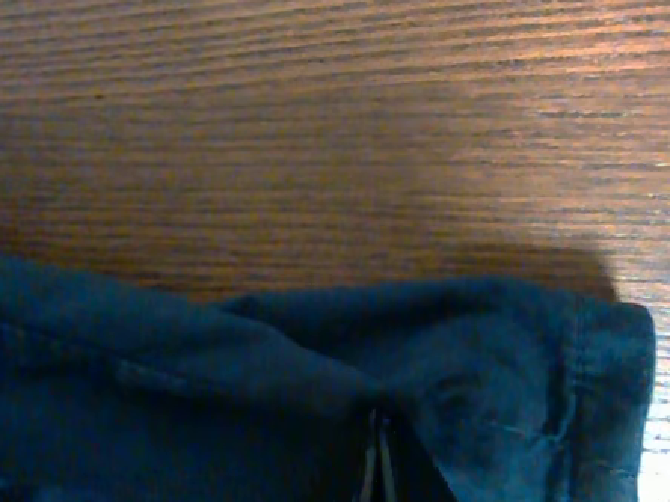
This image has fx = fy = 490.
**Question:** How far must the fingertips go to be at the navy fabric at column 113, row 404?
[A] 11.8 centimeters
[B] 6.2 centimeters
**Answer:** [B] 6.2 centimeters

